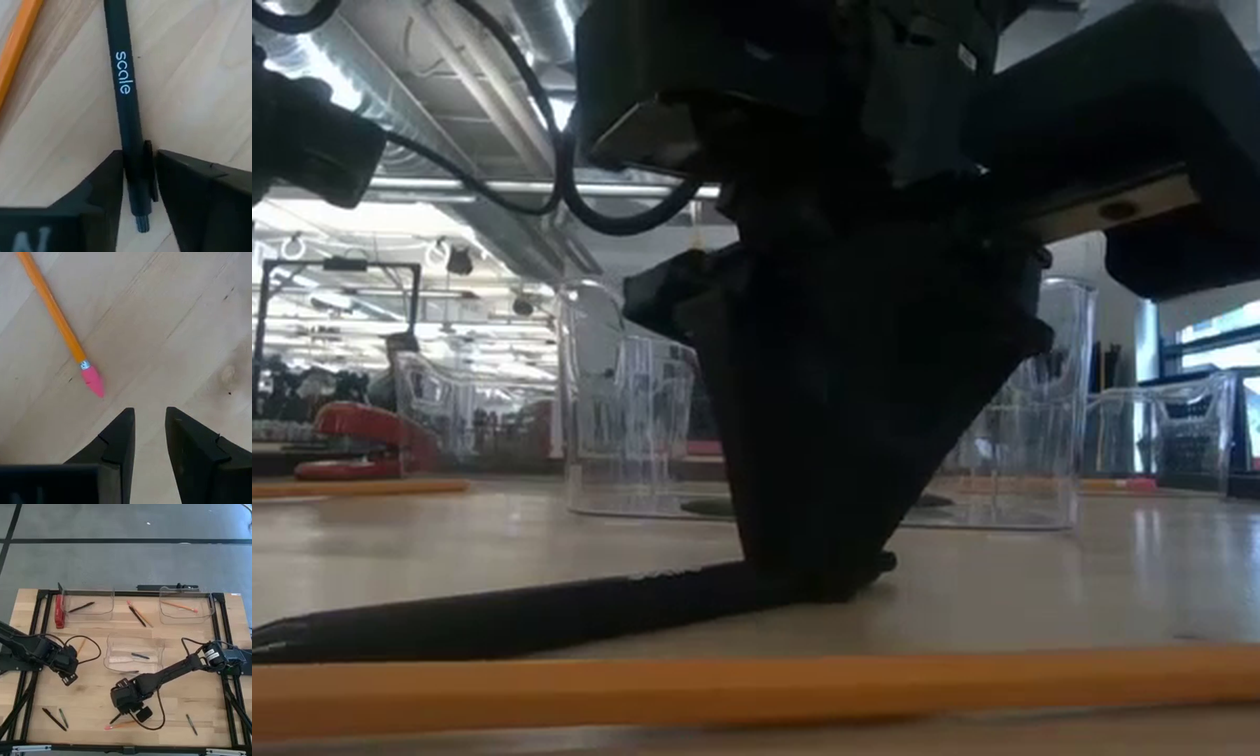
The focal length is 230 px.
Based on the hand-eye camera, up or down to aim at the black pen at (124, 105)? up
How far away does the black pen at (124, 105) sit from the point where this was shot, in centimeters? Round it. 10
